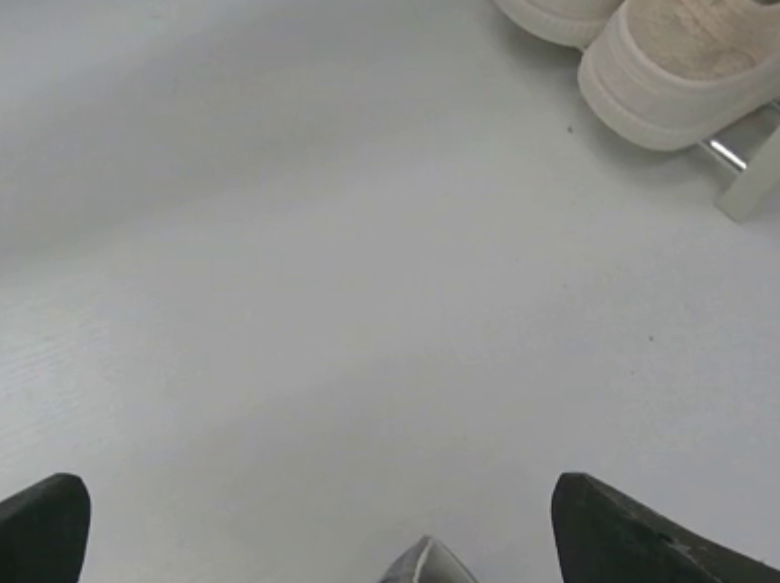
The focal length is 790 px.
If this image were rotated 180 degrees, which side of the gripper would the beige sneaker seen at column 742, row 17 be on, left or right?
A: left
B: right
Answer: A: left
In a vertically flipped version of this photo, is the beige sneaker on the right or left?
A: right
B: left
Answer: A: right
